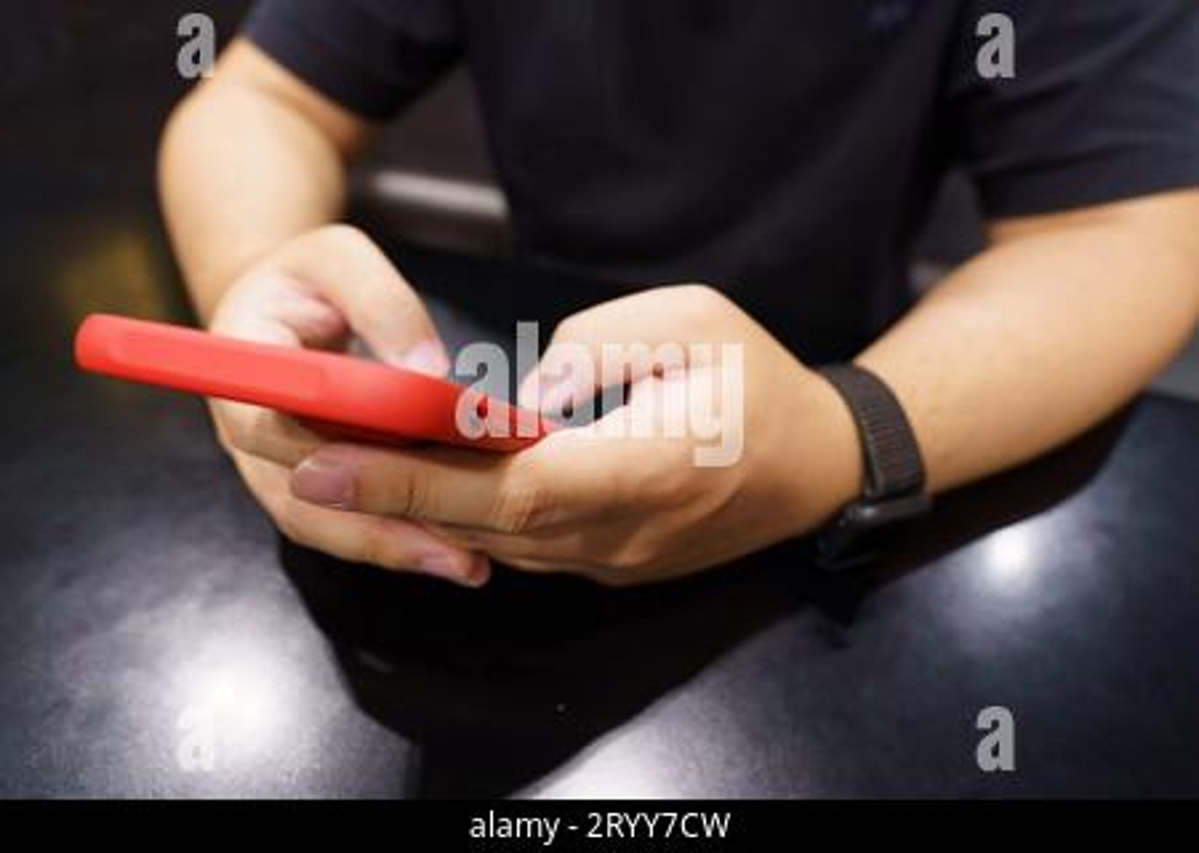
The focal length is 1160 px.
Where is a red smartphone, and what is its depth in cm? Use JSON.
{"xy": [305, 385], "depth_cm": 30.6}
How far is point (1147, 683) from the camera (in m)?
0.430
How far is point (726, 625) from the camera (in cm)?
44.4
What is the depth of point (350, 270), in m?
0.436
